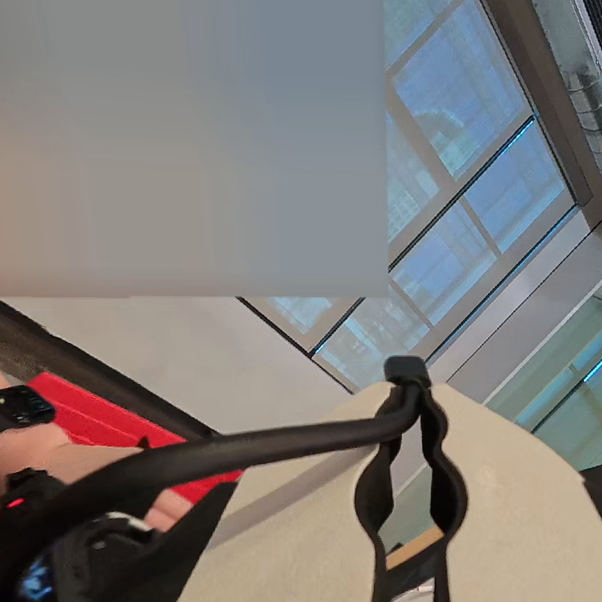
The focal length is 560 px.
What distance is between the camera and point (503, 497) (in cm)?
8.2

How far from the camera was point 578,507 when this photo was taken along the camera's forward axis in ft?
0.254

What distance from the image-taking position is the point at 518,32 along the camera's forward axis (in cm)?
324.9

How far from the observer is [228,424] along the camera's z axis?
137.73 inches

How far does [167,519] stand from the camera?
412 millimetres

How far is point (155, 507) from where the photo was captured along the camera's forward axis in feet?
1.358
